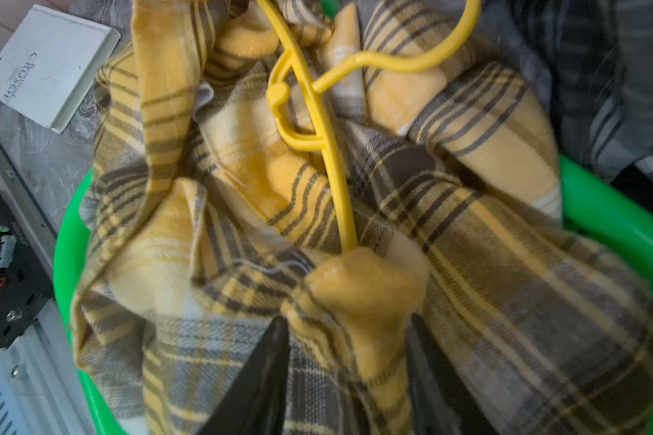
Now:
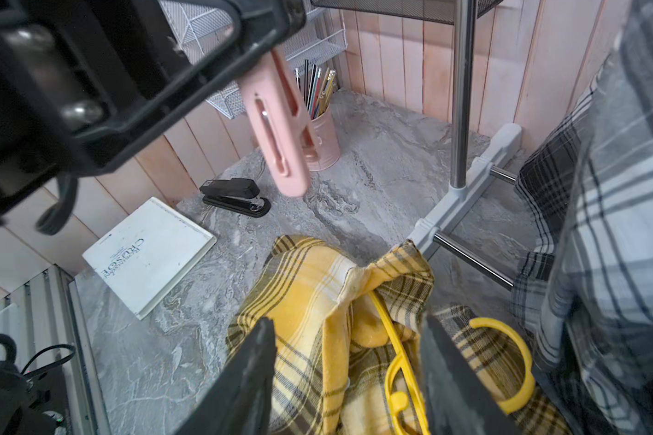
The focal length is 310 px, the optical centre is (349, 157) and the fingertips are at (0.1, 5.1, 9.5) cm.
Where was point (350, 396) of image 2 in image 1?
[214, 107]
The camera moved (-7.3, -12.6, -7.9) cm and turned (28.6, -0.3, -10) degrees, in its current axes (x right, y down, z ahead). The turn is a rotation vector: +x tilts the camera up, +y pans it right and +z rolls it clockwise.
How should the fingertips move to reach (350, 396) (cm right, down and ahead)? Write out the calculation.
Same point in image 1: (214, 107)
Lens distortion: small, but non-square pixels can throw off triangulation
Estimated depth ≈ 24.1 cm
Right of the camera ≈ 0.1 cm
Down from the camera ≈ 17.4 cm
From the fingertips = (right, down, depth) - fingertips = (0.1, 17.4, 24.1) - (0.1, 5.1, 9.5) = (0.0, 12.3, 14.6) cm
Between the fingers? no
